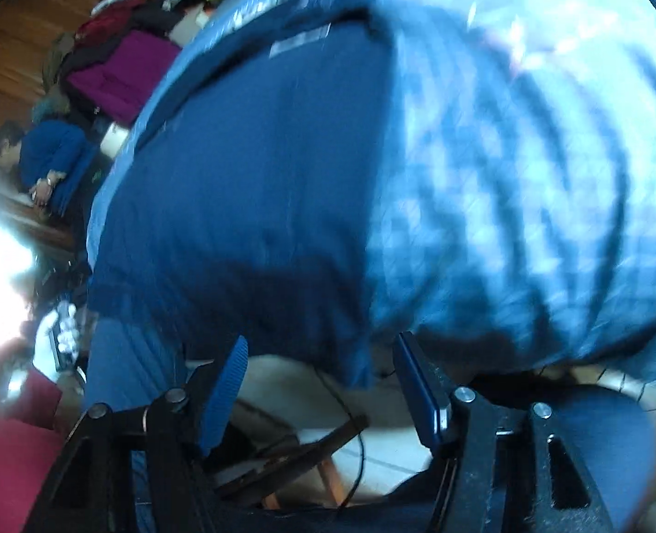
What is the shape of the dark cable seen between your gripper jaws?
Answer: Long, thin and curved
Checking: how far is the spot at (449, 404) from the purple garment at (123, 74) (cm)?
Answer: Approximately 161.3 centimetres
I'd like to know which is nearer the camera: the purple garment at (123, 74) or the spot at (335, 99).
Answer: The spot at (335, 99)
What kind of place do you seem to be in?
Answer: I seem to be in a cluttered indoor room with a light tiled floor.
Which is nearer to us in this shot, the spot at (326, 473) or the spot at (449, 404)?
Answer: The spot at (449, 404)
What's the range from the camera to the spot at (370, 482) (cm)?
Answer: Approximately 68.0 centimetres
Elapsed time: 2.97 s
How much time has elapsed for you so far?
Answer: 2.97 s
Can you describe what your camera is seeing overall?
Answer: Blue fabric fills most of my view, with a dark navy piece lying beside a lighter, checked-looking area. My two gripper jaws are at the bottom, with a wooden piece and a dark cable visible between them. On the left there is a pile of dark and purple cloth, a person in blue and a bright light.
